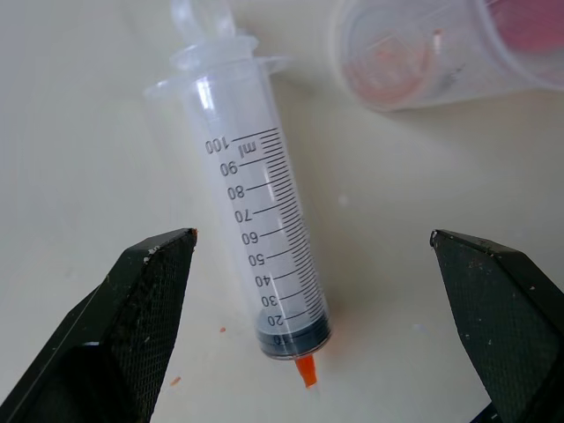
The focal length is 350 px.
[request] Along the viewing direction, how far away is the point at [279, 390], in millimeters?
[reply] ~178 mm
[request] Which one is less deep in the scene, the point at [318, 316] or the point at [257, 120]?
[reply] The point at [257, 120]
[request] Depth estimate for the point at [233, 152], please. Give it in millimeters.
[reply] ~131 mm
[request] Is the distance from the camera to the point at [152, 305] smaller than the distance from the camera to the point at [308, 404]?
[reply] Yes
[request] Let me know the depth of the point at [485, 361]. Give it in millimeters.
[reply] ~75 mm
